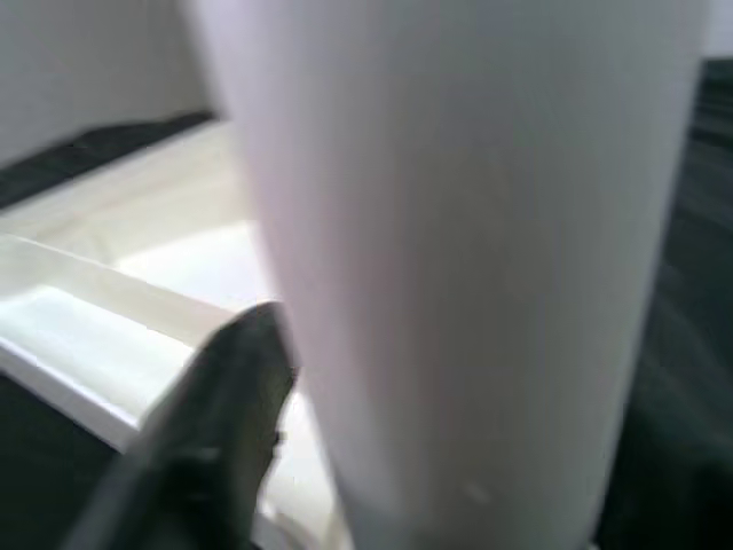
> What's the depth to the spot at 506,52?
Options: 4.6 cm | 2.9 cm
4.6 cm
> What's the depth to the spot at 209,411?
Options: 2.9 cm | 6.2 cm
6.2 cm
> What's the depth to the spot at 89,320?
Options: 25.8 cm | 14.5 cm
25.8 cm
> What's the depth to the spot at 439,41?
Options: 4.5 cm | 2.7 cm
4.5 cm
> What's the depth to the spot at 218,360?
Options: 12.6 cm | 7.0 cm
7.0 cm
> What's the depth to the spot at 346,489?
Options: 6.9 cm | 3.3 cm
6.9 cm
